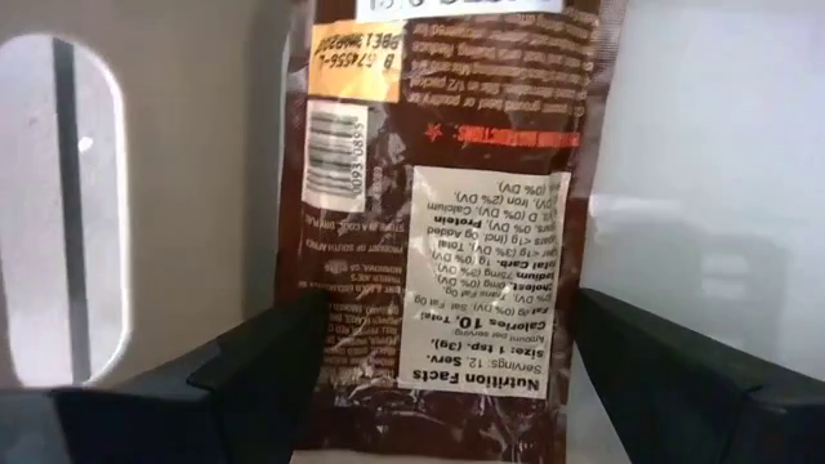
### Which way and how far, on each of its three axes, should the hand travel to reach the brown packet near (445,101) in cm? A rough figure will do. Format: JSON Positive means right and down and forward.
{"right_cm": 0, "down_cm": -5, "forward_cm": 0}

